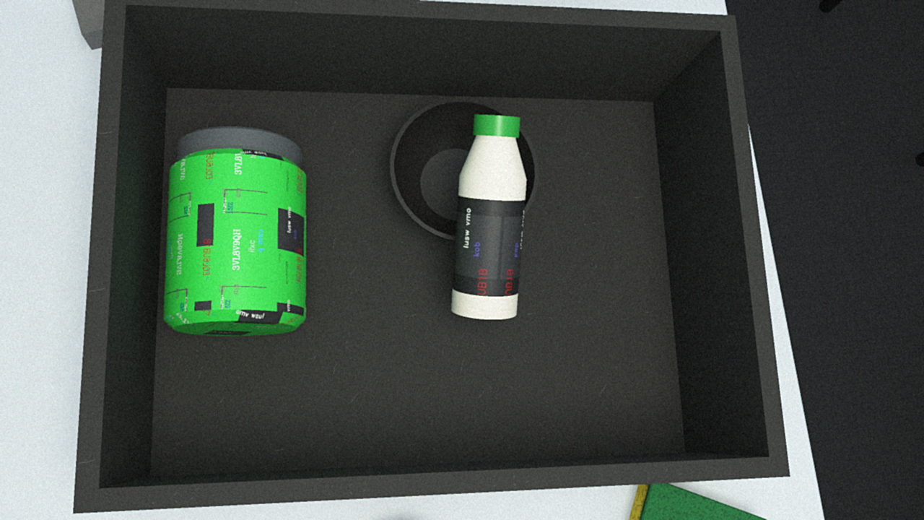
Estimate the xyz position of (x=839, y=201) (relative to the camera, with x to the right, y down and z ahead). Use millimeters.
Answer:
(760, -118, 1587)

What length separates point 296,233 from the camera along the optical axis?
1.661 feet

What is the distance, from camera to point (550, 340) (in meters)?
0.584

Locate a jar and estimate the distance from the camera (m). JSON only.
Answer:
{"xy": [236, 234], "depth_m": 0.477}

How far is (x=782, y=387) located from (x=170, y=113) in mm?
504

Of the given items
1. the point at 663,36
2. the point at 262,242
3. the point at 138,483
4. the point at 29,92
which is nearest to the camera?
the point at 138,483

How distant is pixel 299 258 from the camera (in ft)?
1.662

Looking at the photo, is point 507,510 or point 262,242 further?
point 507,510

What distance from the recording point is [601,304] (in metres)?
0.596

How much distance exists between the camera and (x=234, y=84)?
0.578m

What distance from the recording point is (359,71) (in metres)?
0.565

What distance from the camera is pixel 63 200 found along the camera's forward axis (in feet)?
1.820

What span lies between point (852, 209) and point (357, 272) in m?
1.336

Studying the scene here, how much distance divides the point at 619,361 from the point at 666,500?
103 millimetres

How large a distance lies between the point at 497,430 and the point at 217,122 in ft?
0.995

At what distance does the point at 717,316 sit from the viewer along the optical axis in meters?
0.531

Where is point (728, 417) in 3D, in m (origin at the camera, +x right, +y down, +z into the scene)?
(0.175, 0.104, 0.518)

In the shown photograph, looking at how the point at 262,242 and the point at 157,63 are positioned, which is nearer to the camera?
the point at 262,242
